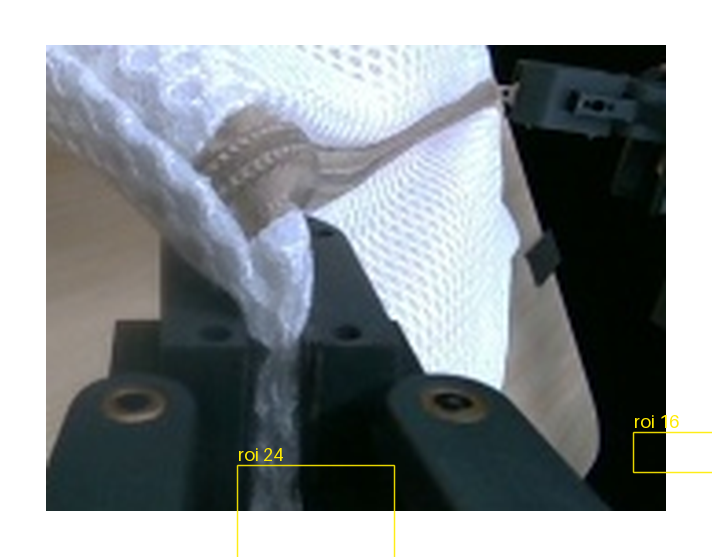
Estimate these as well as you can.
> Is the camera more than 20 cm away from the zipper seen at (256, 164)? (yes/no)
no
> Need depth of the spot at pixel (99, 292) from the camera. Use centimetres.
20.3 cm
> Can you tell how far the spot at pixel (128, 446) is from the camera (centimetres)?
6.5 cm
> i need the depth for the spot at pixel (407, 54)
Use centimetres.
22.5 cm
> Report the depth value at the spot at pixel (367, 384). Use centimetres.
8.3 cm
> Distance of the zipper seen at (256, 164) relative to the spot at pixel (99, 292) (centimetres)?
12.1 cm
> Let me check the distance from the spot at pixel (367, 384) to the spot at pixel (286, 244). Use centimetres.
2.0 cm
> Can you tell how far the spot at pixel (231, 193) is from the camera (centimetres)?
9.3 cm
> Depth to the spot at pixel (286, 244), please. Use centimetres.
9.3 cm
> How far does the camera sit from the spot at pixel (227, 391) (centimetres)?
8.0 cm
